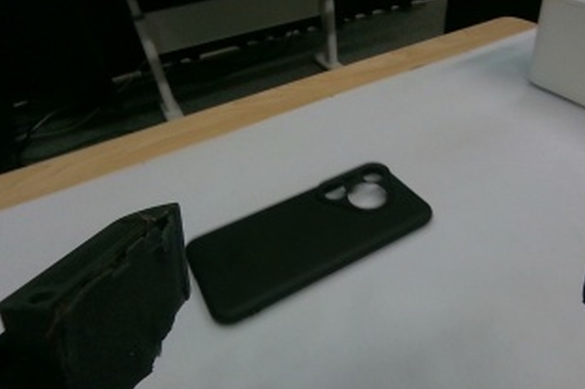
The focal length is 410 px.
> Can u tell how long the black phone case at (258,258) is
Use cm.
15.9 cm
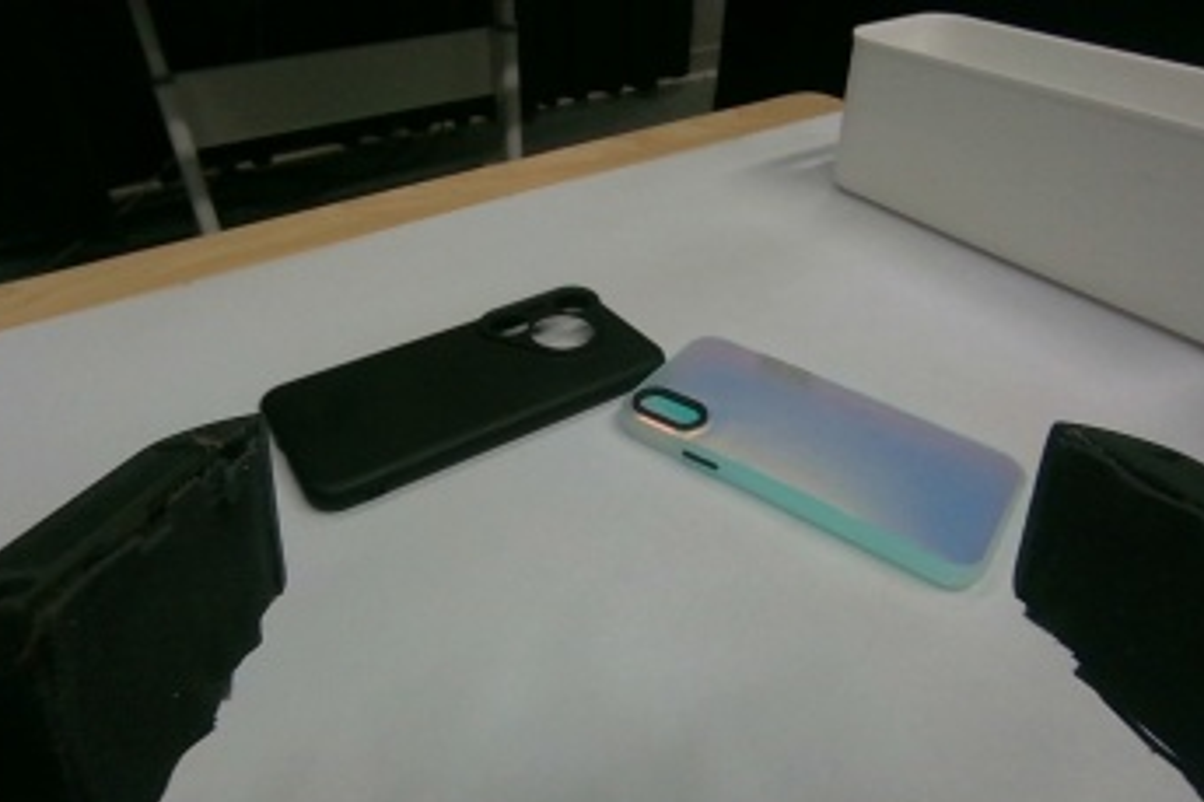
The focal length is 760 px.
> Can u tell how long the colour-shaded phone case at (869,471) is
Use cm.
14.2 cm
